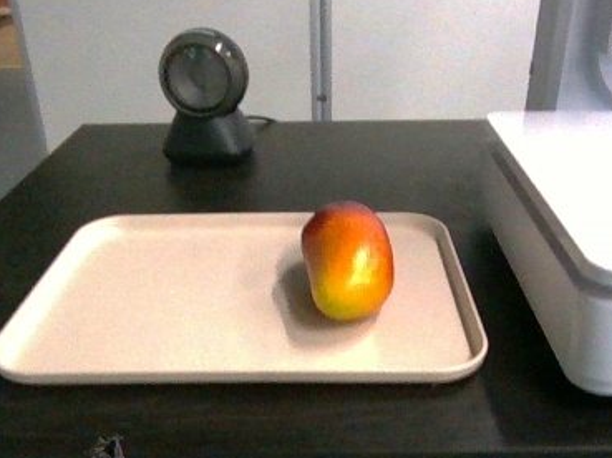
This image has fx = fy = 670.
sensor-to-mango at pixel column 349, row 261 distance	42.0cm.
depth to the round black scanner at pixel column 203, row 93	72.1cm.
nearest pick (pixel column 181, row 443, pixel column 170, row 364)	Pixel column 181, row 443.
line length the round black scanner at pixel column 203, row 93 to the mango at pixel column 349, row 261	36.7cm.
